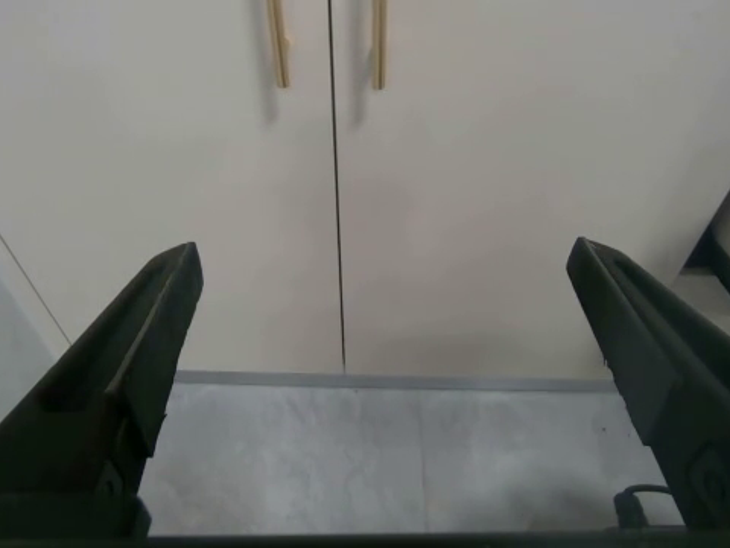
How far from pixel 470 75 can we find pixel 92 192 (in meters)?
0.395

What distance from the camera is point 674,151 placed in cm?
46.8

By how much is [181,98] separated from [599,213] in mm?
421

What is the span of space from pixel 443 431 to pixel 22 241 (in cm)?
62.8

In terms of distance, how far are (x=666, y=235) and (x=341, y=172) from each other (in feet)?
1.149

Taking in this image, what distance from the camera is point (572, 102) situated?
17.20 inches

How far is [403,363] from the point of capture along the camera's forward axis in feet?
2.281

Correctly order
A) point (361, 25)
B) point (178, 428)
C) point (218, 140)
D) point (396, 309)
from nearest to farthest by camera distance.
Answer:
point (361, 25)
point (218, 140)
point (396, 309)
point (178, 428)

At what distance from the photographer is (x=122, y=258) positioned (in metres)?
0.580

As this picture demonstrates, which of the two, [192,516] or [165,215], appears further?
[192,516]

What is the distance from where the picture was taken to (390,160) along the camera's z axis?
48.1cm

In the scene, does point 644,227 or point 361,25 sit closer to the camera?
point 361,25

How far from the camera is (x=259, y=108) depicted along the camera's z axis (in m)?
0.448

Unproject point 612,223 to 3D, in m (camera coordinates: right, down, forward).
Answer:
(0.256, -0.053, 0.525)

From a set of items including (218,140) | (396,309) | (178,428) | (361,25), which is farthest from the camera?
(178,428)

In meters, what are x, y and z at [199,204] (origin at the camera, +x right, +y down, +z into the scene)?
(-0.174, -0.073, 0.522)

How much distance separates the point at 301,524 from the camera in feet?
2.265

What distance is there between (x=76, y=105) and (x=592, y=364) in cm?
68.2

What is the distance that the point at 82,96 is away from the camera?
44.6 centimetres

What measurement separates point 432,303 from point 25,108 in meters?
0.469

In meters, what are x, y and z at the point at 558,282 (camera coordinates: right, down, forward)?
(0.224, 0.009, 0.587)

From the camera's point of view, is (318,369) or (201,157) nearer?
(201,157)

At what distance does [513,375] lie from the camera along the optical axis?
0.712 meters
